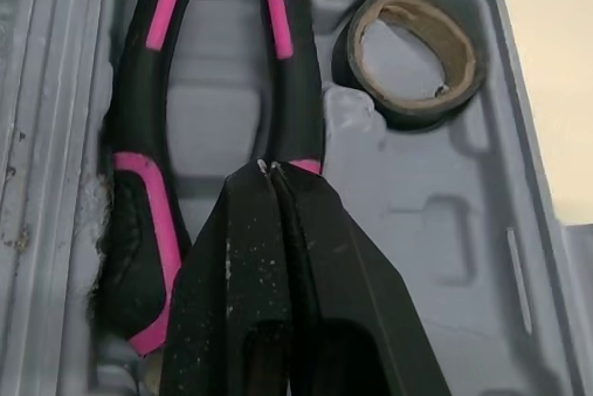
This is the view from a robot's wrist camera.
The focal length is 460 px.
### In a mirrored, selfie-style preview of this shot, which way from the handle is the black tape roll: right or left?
left

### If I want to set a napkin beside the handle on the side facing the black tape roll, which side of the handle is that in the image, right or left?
right

